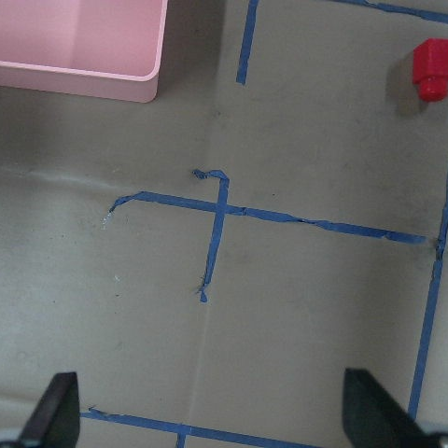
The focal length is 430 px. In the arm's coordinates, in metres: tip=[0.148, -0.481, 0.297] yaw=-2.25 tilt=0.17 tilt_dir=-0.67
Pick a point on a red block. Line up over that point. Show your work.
Red block: pixel (434, 67)
Where the gripper would land: (190, 295)
Error right in the picture ≈ 0.246 m
Error up in the picture ≈ 0.223 m
Picture right, in the arm's axes = (cos(yaw), sin(yaw)) = (cos(-2.25), sin(-2.25)) = (-0.628, -0.778)
Picture up, in the arm's axes = (-sin(yaw), cos(yaw)) = (0.778, -0.628)
Move = error right × picture right + error up × picture up = 0.246 × (-0.628, -0.778) + 0.223 × (0.778, -0.628) = (0.019, -0.331) m
Target = tip + move = (0.148, -0.481) + (0.019, -0.331) = (0.167, -0.812) m
Distance to move = √(0.019² + (-0.331)²) = 0.332 m
Lined up before moving (within 0.02 m)? 0.332 ≥ 0.02, so no
